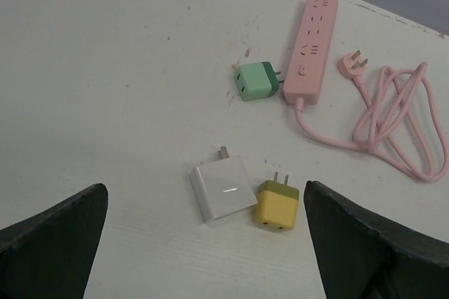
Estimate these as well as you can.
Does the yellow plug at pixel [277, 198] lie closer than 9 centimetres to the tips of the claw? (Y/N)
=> N.
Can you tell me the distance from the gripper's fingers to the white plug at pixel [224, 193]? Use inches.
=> 8 inches.
